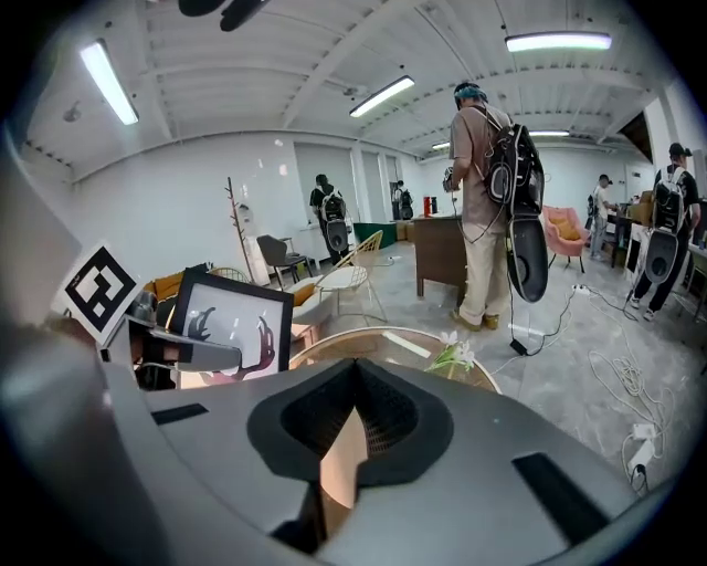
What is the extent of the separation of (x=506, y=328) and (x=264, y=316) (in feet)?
4.694

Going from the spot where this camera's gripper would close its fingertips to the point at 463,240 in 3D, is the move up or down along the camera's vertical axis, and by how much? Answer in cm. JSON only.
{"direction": "up", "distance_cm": 31.9}

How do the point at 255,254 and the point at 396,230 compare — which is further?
the point at 396,230

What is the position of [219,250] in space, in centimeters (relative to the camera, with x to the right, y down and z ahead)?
(-209.8, -42.5, 211.9)

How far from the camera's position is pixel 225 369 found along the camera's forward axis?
0.471 feet

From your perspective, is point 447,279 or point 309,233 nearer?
point 447,279

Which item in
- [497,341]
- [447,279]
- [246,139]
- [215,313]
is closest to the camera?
[215,313]

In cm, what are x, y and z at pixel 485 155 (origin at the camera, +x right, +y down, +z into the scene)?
(64.3, -61.0, 58.7)

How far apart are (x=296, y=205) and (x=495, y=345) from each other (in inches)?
131.51

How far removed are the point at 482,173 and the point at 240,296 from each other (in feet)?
3.495

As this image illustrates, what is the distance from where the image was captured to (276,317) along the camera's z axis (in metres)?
0.207

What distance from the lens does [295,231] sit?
9.522ft

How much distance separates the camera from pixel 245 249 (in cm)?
224.1

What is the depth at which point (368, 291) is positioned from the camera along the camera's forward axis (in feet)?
5.984

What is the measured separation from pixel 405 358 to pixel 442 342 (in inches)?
5.16

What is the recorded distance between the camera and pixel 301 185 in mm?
2842

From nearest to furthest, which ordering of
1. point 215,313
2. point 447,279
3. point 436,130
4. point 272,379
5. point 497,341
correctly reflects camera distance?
point 272,379 → point 215,313 → point 497,341 → point 447,279 → point 436,130

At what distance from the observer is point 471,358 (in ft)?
1.110

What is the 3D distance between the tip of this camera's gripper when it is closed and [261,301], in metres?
0.147

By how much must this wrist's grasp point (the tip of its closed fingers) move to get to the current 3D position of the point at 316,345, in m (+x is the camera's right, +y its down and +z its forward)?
(-0.129, 0.180, 0.436)

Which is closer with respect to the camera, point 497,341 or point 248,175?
point 497,341

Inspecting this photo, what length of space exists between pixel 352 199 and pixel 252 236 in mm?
2394

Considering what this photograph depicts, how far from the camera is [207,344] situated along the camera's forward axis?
0.419 ft

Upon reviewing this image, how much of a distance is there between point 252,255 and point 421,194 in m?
4.916

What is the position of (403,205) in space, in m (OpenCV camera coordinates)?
(1.302, -1.989, 4.225)

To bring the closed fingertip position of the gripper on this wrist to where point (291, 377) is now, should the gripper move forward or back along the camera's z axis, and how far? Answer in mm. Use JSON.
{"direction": "back", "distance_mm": 34}

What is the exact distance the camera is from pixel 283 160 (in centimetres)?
252.4
